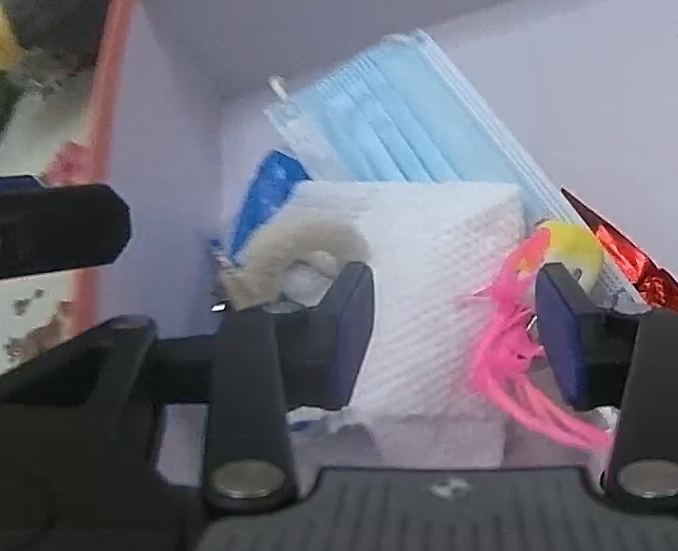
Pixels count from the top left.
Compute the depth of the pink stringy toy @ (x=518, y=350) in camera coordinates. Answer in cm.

24.4cm

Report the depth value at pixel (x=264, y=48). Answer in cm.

37.9cm

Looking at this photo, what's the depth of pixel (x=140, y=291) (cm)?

27.7cm

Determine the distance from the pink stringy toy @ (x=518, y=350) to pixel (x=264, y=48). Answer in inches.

9.1in

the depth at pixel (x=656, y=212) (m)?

0.292m

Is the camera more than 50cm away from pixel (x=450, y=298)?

No

